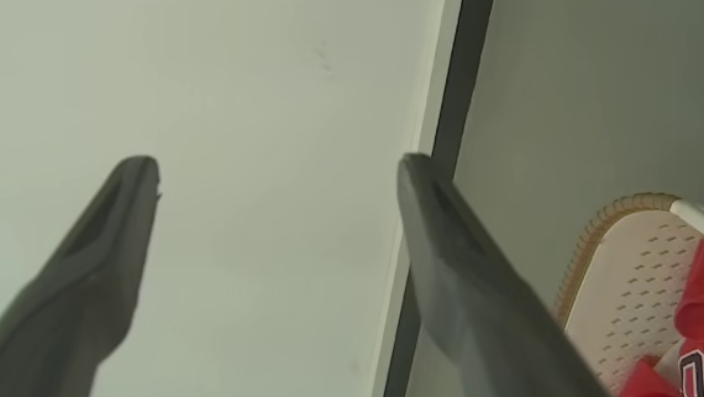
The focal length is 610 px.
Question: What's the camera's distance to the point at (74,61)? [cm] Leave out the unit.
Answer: 61.1

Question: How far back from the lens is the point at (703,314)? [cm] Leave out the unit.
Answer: 46.3

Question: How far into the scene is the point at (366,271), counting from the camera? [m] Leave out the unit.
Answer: 0.902

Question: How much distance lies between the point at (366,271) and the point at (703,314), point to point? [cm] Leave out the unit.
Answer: 49.9

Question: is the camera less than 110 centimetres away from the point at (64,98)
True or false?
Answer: true

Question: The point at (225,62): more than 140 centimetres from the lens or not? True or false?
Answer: false

